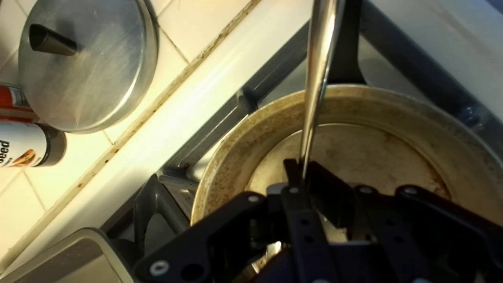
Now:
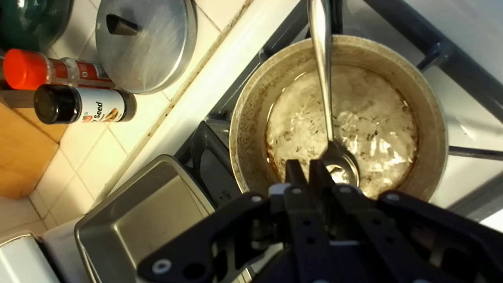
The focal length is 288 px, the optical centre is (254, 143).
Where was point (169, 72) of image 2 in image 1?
[114, 107]
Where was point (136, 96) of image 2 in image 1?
[67, 134]
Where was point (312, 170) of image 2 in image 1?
on the gripper
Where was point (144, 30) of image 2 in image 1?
[84, 50]
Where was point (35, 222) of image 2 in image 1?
out of view
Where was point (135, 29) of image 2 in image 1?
[72, 48]
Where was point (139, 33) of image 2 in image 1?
[78, 53]
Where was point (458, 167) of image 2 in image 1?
hidden
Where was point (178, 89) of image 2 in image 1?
[125, 129]
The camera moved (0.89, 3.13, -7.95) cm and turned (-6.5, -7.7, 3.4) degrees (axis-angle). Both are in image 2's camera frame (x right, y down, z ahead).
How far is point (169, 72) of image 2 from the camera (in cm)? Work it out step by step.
In image 1: (114, 107)
Lens distortion: small
Without the rotation = (114, 107) rotated by (6.5, 7.7, -3.4) degrees = (154, 83)
Disparity in x = 154 - 169 = -15 px
Pixels from centre = 154 - 254 = -100 px
Depth = (focal length · move right - pixels from centre · move ahead) / disparity = (288 · 0.89 - (-100) · (-7.95)) / (-15) = (256.32 - 795) / (-15) = -538.68 / (-15) = 35.9 cm
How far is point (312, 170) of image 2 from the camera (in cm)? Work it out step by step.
In image 1: it moves with the camera, so can't triangulate
Depth ≈ 15.8 cm
